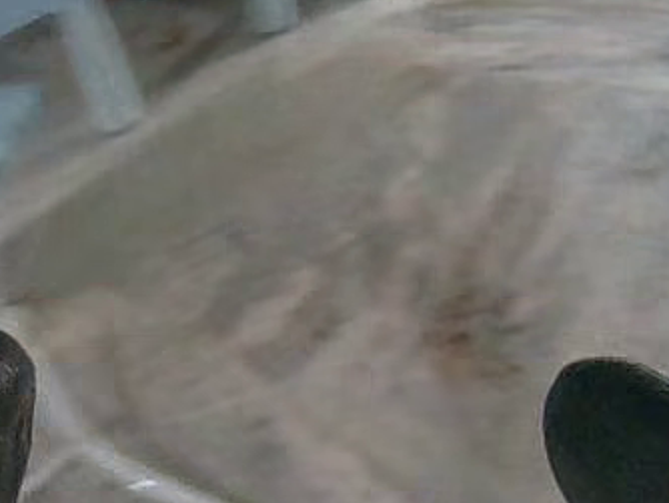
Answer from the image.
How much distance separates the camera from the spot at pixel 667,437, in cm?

8.2 cm.

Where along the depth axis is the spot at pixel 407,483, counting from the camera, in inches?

It's roughly 36.0 in from the lens.

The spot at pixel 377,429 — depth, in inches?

38.3 in.

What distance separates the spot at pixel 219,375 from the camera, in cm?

Its depth is about 106.5 cm.

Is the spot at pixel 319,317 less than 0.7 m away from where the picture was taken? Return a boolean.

False

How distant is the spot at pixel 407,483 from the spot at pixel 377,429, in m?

Estimated: 0.082 m.

